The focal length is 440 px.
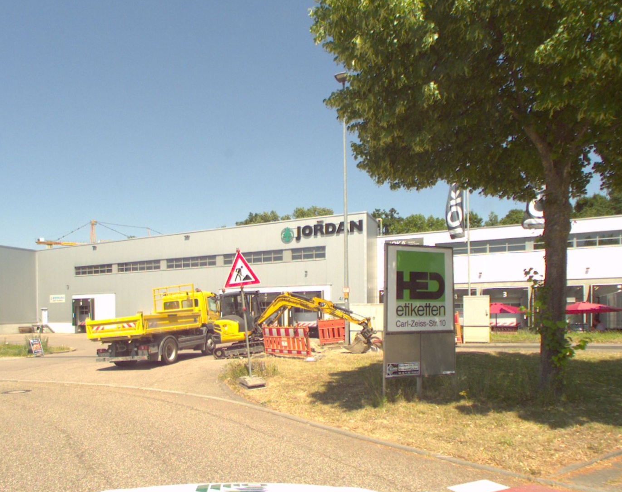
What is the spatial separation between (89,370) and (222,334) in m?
5.10

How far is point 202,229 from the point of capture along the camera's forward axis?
4703 cm

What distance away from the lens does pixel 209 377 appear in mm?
11200

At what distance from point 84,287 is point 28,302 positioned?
30.5 feet

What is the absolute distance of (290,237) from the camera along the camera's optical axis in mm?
43752

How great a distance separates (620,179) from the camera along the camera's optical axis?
9270 millimetres

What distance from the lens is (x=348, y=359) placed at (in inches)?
506

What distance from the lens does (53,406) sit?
7.47m

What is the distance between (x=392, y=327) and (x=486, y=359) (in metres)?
5.34

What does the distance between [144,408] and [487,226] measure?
4055 centimetres

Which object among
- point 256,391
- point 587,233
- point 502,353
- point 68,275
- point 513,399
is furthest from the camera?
point 68,275

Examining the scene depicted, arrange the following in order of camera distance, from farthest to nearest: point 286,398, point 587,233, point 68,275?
1. point 68,275
2. point 587,233
3. point 286,398

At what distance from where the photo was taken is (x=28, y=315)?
52.6 metres

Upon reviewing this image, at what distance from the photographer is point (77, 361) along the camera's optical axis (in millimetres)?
18301

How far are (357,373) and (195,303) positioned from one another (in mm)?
9526

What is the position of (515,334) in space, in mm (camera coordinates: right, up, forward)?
(17175, -7785, 41487)

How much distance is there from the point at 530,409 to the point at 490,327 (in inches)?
368

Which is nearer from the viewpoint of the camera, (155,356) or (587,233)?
(155,356)

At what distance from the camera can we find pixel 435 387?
25.7ft

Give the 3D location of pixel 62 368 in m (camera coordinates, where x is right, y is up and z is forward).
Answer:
(-10.04, -4.76, 15.89)

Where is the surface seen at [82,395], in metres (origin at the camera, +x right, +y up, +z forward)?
(-5.31, -3.36, 9.11)

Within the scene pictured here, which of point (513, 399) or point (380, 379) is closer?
point (513, 399)

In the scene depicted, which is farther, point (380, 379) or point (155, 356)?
point (155, 356)
